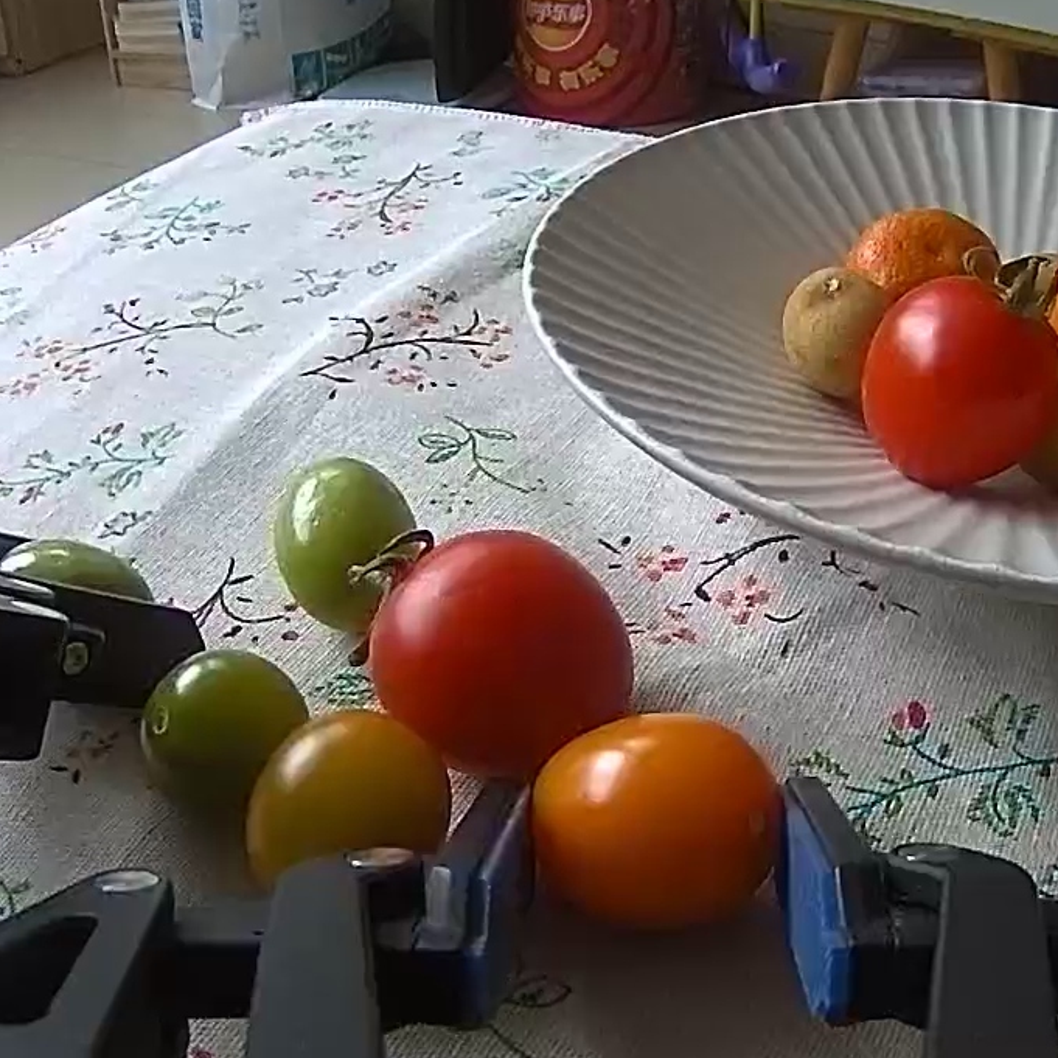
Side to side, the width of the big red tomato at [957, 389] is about 3.4 cm.
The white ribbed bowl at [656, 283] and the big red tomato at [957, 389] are 7.8 cm apart.
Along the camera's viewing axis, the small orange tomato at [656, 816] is 12.4 cm out.
